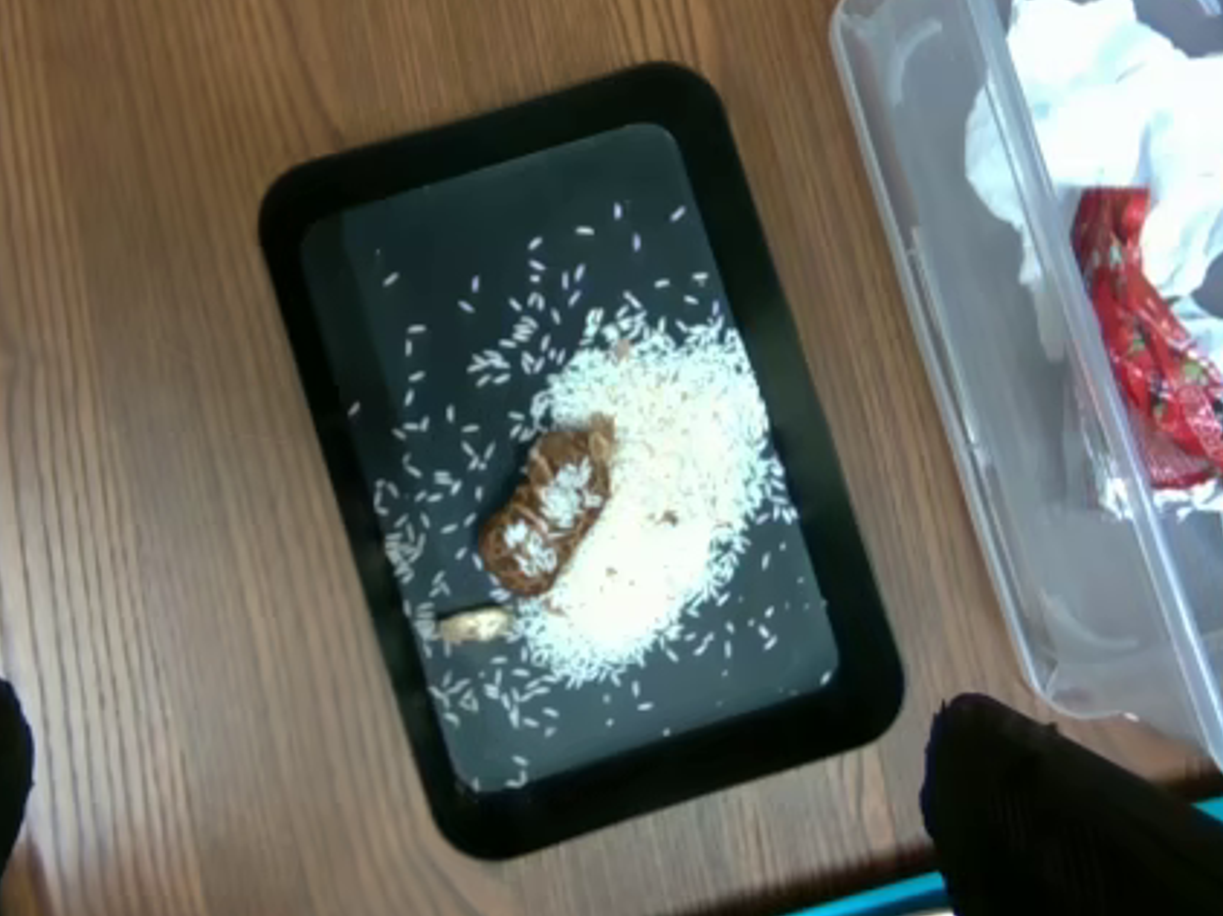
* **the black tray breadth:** 198 millimeters.
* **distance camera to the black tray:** 396 millimeters.
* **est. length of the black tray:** 287 millimeters.
